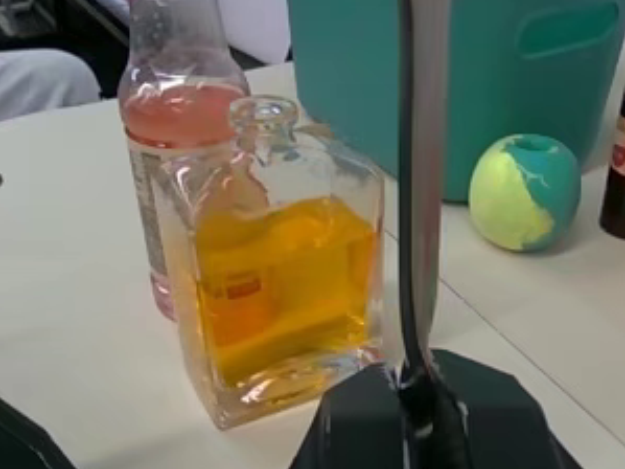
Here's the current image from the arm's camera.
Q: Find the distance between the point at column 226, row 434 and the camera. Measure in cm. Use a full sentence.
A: The camera is separated from the point at column 226, row 434 by 37.6 centimeters.
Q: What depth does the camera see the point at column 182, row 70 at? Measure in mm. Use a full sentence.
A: From where the picture was taken, the point at column 182, row 70 is about 388 millimeters away.
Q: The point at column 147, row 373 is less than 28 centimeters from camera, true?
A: No.
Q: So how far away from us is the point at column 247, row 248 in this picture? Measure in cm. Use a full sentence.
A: The depth of the point at column 247, row 248 is 34.4 centimeters.
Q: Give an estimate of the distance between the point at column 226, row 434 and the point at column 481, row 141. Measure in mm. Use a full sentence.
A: The point at column 481, row 141 lies at a distance from the point at column 226, row 434 of about 249 millimeters.
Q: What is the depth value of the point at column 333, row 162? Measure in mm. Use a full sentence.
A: The point at column 333, row 162 is at a depth of 354 millimeters.
